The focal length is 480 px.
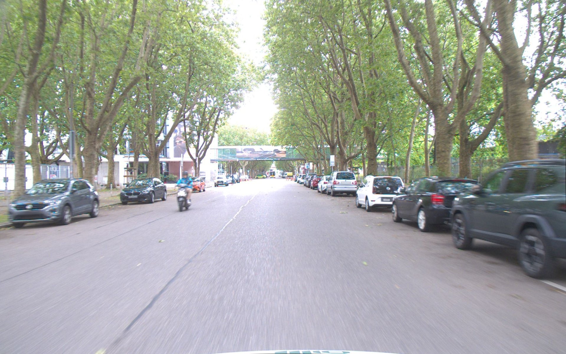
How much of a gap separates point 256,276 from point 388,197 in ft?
43.0

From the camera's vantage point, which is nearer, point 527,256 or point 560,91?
point 527,256

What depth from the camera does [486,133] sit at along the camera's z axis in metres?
35.7

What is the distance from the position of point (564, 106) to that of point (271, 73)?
28503 millimetres

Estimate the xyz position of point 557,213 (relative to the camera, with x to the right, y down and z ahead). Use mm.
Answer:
(3738, 519, 6591)

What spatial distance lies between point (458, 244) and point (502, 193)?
2.00 meters

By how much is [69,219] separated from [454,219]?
1267 cm

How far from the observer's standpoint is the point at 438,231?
12.6 meters

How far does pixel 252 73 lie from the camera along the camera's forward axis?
2559 inches

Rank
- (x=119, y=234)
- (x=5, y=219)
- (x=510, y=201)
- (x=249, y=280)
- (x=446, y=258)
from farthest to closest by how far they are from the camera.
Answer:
(x=5, y=219) > (x=119, y=234) > (x=446, y=258) > (x=510, y=201) > (x=249, y=280)

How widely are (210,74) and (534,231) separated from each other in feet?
158

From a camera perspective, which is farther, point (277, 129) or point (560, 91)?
point (277, 129)

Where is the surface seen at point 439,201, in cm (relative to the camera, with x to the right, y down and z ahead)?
(391, 67, 1225)

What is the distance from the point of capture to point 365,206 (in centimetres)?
2257

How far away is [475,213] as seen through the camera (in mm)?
9113

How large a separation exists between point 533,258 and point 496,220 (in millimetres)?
1133

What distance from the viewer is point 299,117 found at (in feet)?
250

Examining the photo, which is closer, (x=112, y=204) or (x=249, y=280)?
(x=249, y=280)

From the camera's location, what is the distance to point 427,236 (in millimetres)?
11541

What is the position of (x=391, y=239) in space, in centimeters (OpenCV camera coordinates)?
(241, 143, 1102)

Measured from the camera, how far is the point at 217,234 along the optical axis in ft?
38.9

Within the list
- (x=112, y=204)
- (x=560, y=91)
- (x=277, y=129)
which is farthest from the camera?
(x=277, y=129)

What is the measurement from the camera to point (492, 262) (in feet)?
26.9
